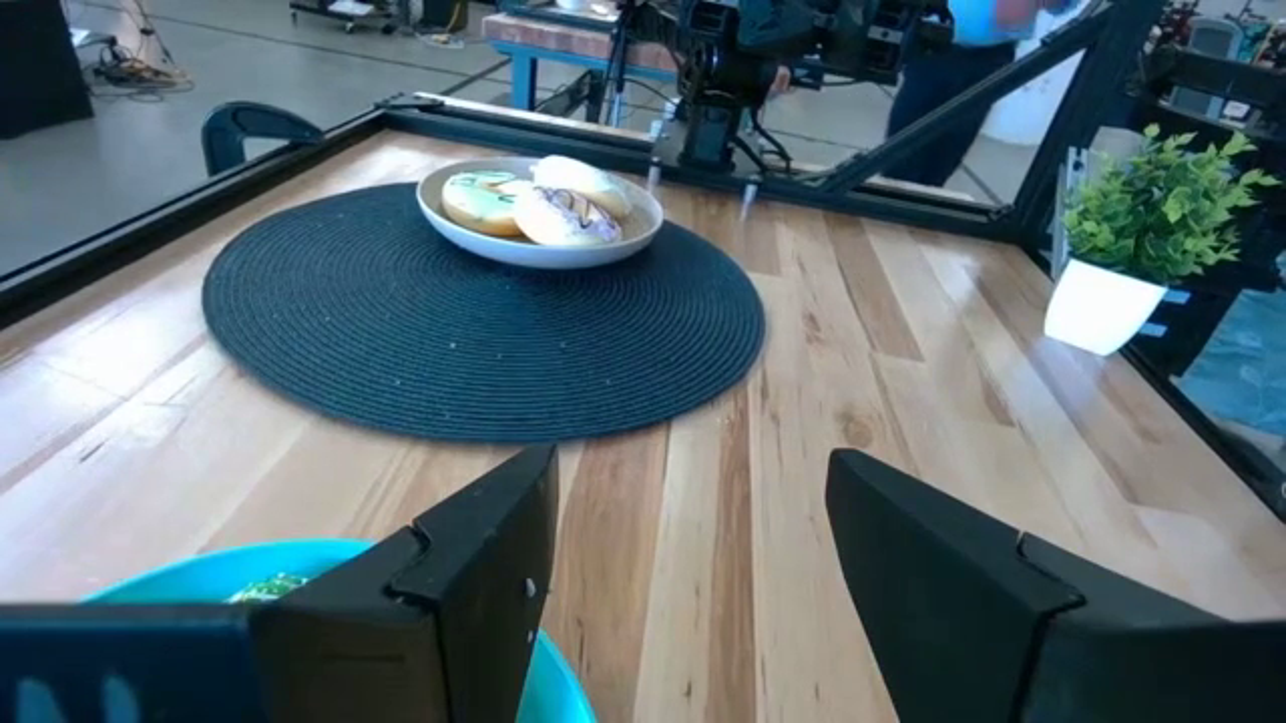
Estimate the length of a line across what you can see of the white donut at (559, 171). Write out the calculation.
True size ≈ 9.1 cm
Opposite edges: (538, 164), (632, 205)
Size in pixels = √((632 - 538)² + (205 - 164)²) = 103 px
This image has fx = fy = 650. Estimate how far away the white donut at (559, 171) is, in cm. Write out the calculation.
Distance from the camera = focal length · true size / size in pixels = 650 · 9.1 / 103 = 57.4 cm
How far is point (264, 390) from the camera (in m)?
0.338
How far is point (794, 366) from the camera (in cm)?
44.4
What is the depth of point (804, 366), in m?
0.446
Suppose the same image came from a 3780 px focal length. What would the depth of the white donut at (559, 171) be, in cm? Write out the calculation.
Distance from the camera = focal length · true size / size in pixels = 3780 · 9.1 / 103 = 334.0 cm
